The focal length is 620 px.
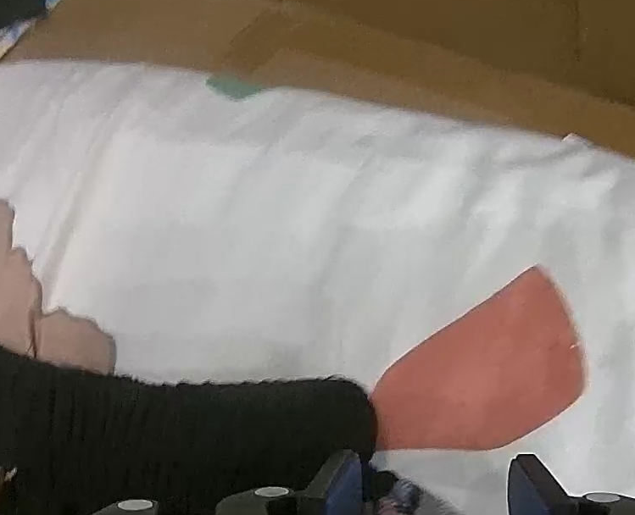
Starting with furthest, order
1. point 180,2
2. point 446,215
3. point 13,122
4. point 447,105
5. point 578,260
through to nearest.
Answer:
point 180,2 > point 13,122 > point 447,105 > point 446,215 > point 578,260

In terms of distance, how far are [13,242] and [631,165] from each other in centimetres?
29.2

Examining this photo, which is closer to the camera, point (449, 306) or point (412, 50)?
point (449, 306)

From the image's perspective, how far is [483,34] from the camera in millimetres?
287

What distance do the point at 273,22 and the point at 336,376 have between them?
0.267 metres

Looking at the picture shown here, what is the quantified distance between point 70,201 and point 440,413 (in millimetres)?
216

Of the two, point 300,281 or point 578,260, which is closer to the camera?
point 578,260

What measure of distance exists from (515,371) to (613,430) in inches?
1.44

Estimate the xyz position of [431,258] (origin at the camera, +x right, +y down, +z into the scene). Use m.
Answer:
(0.040, 0.000, 0.223)

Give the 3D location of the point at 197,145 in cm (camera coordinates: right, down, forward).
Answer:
(-5.9, -5.5, 30.2)

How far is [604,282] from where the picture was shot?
0.635 feet

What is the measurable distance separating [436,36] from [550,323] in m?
0.182

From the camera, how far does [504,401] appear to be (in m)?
0.185

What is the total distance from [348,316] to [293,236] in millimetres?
45

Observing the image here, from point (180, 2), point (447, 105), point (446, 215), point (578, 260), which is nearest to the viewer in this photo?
point (578, 260)

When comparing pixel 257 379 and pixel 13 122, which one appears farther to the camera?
pixel 13 122

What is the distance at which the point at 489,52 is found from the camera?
0.292 meters

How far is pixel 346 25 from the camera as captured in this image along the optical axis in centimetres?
35.4

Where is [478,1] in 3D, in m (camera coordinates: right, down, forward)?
(0.071, -0.122, 0.274)

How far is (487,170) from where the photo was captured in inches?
9.31

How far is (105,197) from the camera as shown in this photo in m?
0.299

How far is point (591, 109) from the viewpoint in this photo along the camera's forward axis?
0.843 ft

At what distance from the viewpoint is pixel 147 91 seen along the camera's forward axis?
343 mm
